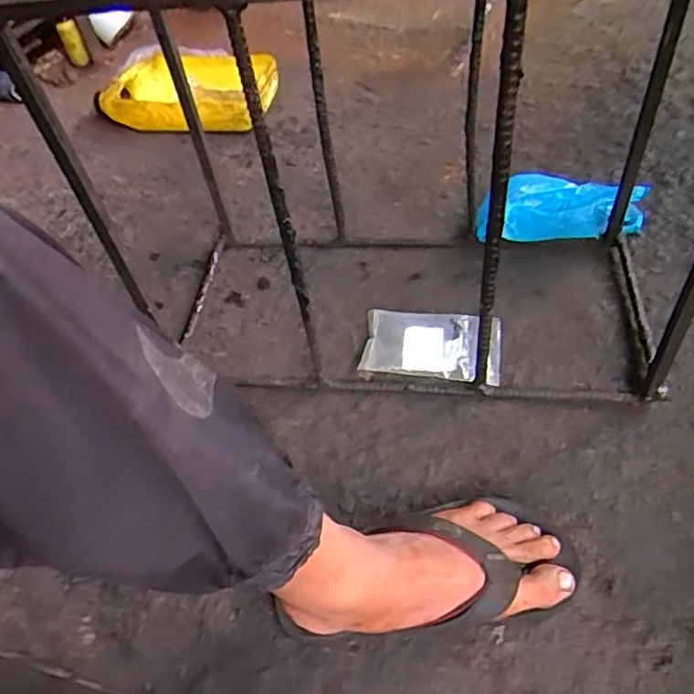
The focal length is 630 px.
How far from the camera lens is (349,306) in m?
0.784

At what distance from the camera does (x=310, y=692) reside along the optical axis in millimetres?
507

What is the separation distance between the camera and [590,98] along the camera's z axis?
109.2 cm

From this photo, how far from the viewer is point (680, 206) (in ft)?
2.829

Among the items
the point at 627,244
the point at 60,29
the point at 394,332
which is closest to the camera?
the point at 394,332

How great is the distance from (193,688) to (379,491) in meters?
0.231

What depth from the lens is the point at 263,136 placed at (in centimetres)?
45.2

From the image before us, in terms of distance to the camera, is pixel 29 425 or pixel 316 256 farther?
pixel 316 256

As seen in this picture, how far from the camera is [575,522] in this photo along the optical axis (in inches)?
22.76

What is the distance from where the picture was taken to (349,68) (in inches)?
47.42

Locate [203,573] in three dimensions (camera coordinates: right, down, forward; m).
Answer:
(-0.085, 0.133, 0.372)

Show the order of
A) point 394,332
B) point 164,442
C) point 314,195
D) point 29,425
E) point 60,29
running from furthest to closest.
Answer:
point 60,29 → point 314,195 → point 394,332 → point 164,442 → point 29,425

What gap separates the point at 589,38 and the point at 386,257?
76.1cm

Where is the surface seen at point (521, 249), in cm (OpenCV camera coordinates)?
(22.2, -12.4, 80.3)

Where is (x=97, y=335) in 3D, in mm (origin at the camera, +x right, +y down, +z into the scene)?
(-100, -5, 253)

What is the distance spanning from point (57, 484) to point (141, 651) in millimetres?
357

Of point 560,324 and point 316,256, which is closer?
point 560,324

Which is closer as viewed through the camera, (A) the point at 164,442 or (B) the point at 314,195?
(A) the point at 164,442

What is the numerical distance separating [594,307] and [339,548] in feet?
1.493

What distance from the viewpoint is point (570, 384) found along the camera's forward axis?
2.201 feet

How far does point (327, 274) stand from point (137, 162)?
41.6cm

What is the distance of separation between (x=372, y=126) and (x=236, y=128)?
8.91 inches

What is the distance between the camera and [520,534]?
54.3cm
